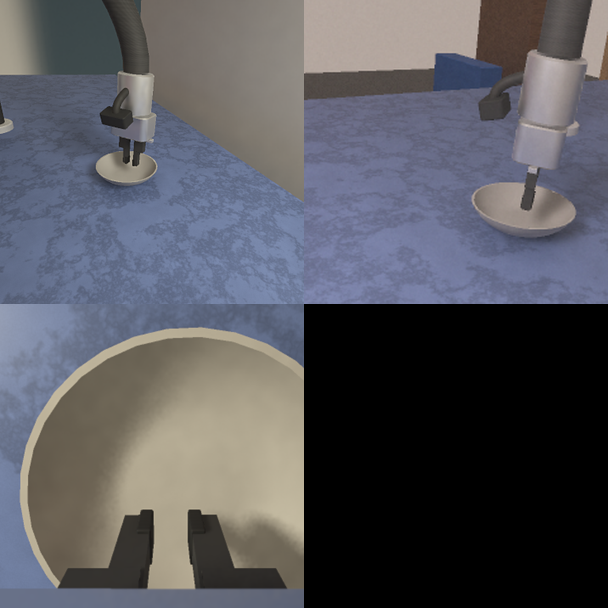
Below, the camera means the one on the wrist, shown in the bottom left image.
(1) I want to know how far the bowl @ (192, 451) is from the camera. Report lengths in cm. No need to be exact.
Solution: 14 centimeters.
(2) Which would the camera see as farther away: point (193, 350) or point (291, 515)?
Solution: Point (291, 515).
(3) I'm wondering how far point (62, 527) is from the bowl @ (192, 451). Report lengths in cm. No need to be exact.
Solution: 7 centimeters.
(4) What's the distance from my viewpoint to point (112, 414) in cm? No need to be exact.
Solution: 13 centimeters.
